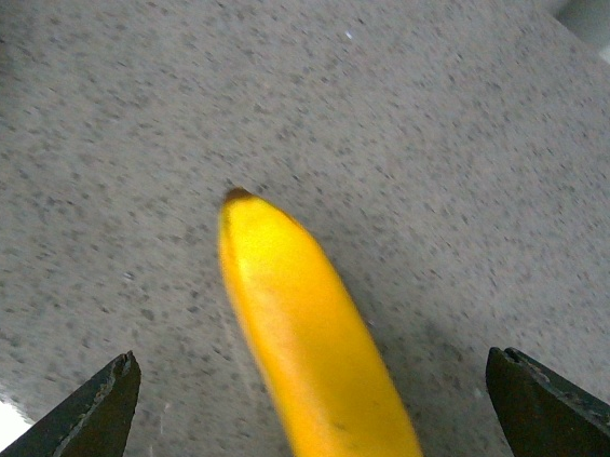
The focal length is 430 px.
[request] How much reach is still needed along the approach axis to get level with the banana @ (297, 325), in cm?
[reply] 1.6 cm
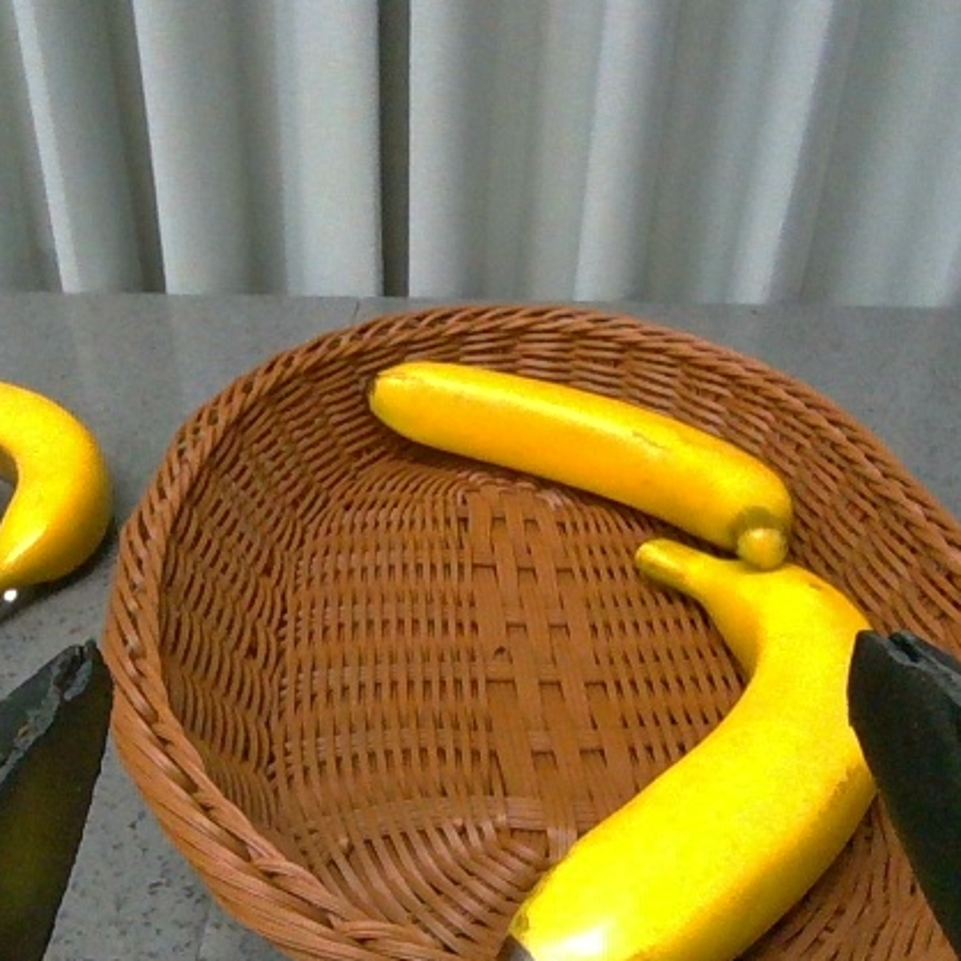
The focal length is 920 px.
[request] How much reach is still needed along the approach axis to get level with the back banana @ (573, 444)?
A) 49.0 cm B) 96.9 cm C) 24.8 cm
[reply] C
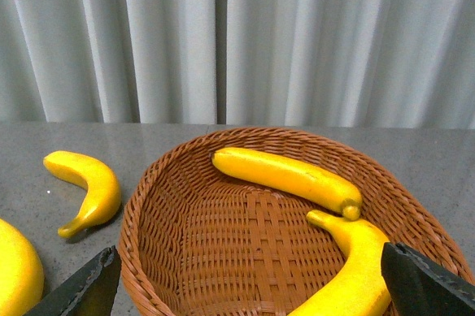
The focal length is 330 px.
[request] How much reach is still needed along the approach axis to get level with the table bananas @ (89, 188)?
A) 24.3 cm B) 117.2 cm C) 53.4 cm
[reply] A
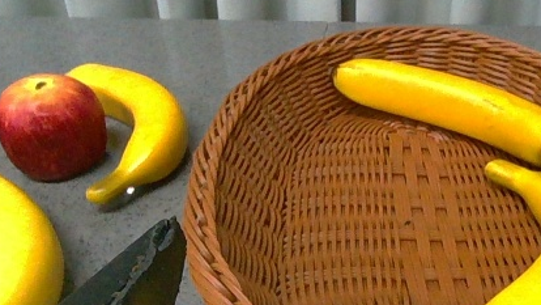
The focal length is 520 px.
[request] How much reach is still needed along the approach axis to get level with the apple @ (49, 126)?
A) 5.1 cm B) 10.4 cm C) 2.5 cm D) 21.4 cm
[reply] D
